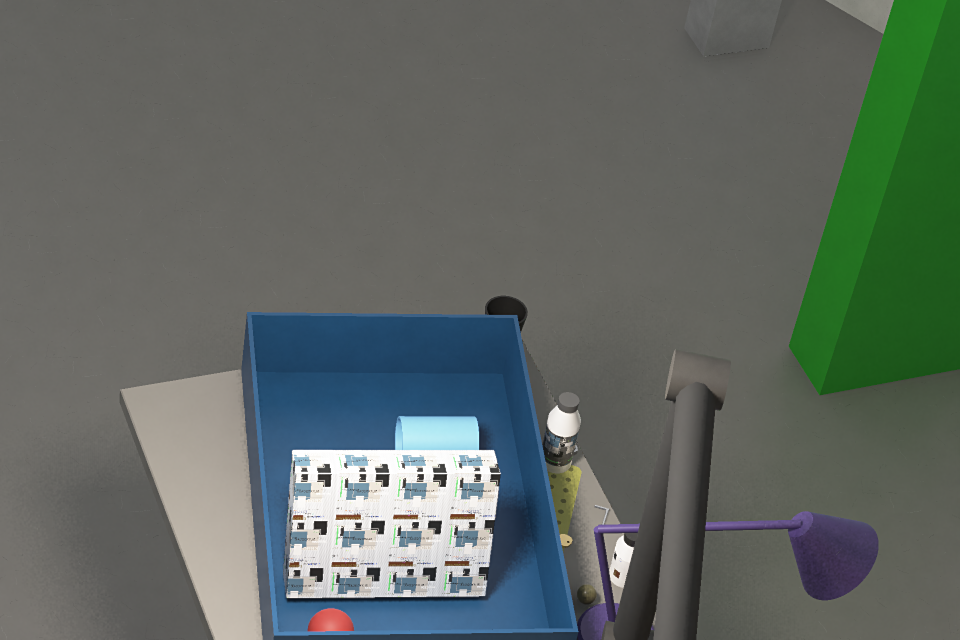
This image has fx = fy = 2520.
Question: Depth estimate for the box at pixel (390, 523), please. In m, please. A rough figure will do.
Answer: 3.4

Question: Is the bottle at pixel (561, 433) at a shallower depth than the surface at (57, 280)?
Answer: yep

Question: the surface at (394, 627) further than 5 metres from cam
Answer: nope

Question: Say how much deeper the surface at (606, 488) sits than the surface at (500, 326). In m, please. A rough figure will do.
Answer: 1.0

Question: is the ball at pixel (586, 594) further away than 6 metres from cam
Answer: nope

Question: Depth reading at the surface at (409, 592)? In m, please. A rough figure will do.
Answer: 3.4

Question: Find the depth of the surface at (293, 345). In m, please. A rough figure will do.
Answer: 3.7

